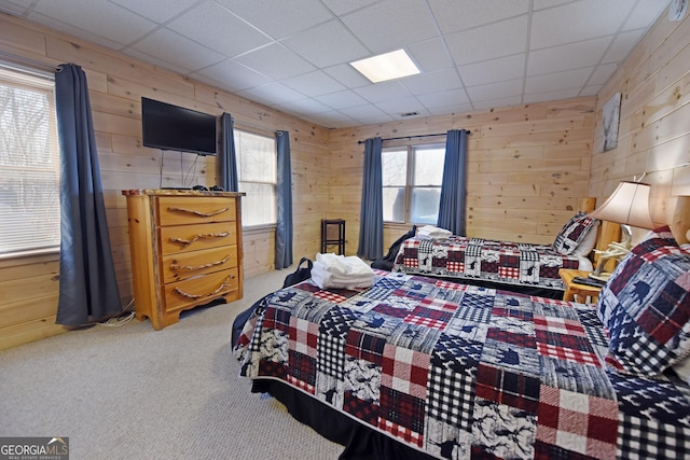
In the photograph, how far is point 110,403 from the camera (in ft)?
5.21

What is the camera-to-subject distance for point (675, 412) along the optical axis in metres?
0.79

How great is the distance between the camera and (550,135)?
370 cm

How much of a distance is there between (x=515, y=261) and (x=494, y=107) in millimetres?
2310

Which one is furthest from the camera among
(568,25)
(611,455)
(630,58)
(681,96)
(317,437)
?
(630,58)

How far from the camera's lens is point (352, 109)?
13.3 ft

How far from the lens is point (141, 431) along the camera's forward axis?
141 cm

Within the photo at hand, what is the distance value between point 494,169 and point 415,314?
340 centimetres

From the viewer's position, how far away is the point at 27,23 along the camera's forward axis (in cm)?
206

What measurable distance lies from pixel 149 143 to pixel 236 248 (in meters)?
1.23

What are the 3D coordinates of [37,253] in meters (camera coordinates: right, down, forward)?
(-2.36, 0.18, 2.19)

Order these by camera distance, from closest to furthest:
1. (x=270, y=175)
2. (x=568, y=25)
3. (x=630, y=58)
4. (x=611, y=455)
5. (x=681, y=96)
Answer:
(x=611, y=455)
(x=681, y=96)
(x=568, y=25)
(x=630, y=58)
(x=270, y=175)

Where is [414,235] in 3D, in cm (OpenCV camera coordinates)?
(91, 7, 374)

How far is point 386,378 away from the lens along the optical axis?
1156 millimetres

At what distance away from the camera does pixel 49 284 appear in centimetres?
227

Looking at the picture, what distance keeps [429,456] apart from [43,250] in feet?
9.81

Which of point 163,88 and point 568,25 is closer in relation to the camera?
point 568,25

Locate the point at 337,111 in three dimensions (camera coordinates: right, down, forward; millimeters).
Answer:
(-102, -1733, 4164)

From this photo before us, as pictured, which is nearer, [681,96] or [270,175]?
[681,96]

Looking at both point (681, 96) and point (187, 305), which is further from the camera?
point (187, 305)

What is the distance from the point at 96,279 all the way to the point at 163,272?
0.53m

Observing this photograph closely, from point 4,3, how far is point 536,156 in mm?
5192

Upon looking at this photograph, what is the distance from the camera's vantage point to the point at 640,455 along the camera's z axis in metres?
0.78
